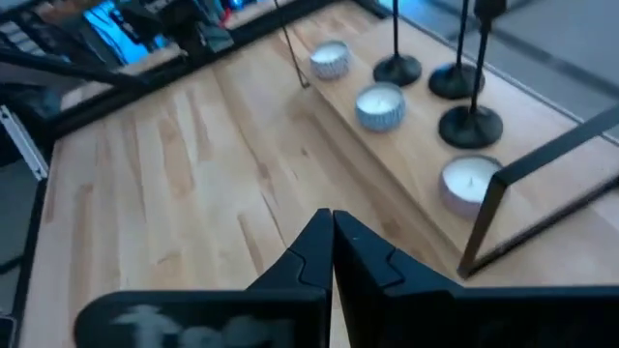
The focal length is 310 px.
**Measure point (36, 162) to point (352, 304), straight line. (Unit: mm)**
763 millimetres

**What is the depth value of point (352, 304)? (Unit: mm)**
78 millimetres

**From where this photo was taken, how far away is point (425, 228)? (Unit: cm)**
36.1 centimetres

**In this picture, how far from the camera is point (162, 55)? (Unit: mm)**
764 millimetres

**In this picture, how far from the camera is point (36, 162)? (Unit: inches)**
24.0 inches

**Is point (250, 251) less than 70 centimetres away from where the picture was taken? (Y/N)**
Y

